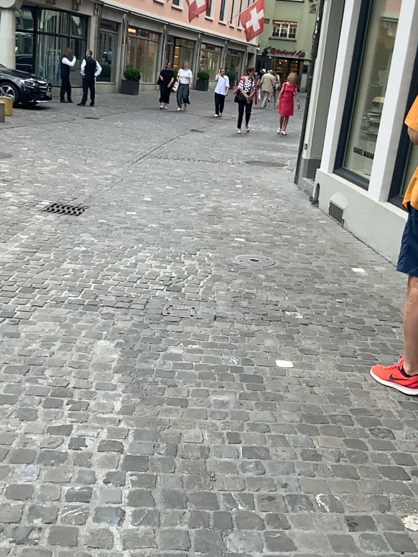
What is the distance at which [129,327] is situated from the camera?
378 cm

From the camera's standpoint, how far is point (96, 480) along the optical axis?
2351 millimetres

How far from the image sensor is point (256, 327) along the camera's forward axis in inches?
155

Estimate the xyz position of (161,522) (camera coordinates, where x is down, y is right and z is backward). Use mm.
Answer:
(760, -148, -2165)

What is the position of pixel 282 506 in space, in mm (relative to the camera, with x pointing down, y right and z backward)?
(750, 241, -2301)

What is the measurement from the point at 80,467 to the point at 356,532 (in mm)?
950

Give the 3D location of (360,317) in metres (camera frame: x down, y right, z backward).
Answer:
(0.24, 0.92, -4.24)

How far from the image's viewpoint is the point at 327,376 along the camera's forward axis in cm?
335

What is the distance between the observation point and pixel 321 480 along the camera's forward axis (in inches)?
97.1

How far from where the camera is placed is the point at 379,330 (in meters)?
4.06

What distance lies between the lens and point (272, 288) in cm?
465

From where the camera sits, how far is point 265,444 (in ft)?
8.79

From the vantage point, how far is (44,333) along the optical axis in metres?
3.58
